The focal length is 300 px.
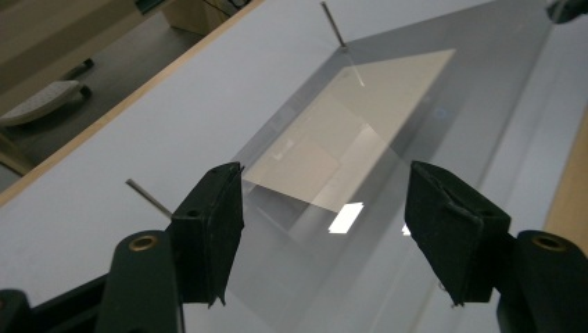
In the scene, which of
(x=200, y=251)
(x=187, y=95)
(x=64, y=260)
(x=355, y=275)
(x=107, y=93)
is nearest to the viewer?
(x=200, y=251)

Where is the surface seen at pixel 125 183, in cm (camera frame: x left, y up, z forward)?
(19.6, -2.0, 34.8)

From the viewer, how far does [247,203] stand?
29.9 centimetres

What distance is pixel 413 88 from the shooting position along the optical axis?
1.131ft

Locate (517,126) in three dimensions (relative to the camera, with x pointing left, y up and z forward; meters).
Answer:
(-0.215, 0.038, 0.287)

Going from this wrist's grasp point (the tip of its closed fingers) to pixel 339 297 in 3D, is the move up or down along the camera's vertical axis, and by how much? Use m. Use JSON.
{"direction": "down", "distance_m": 0.093}

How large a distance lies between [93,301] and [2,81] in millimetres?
1430

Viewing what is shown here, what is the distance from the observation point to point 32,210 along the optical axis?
1.157ft

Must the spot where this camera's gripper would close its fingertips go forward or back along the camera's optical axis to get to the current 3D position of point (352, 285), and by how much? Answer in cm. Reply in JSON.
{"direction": "forward", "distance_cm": 12.0}

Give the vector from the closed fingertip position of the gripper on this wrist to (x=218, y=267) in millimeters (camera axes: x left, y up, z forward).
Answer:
(28, -18, -39)

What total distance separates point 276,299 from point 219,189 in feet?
0.61

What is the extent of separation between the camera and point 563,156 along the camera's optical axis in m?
0.26

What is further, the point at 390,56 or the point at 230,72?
the point at 230,72

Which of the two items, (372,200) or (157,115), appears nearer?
(372,200)

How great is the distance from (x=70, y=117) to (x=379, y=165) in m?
1.77

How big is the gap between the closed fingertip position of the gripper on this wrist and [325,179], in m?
0.18

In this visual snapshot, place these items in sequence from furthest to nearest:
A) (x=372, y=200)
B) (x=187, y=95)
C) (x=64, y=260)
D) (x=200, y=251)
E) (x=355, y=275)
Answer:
(x=187, y=95) → (x=64, y=260) → (x=372, y=200) → (x=355, y=275) → (x=200, y=251)

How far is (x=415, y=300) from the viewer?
21.8 centimetres

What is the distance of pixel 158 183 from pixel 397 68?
31.5 centimetres

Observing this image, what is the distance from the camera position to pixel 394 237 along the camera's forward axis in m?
0.25

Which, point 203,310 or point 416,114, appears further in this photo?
point 416,114

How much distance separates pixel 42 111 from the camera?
1481 millimetres

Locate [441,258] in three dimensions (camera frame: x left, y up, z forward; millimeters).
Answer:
(-39, -25, 80)

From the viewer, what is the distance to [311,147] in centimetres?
32.4

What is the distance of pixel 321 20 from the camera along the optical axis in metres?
0.48

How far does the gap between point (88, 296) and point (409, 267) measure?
22.2 centimetres

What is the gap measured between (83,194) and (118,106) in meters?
0.18
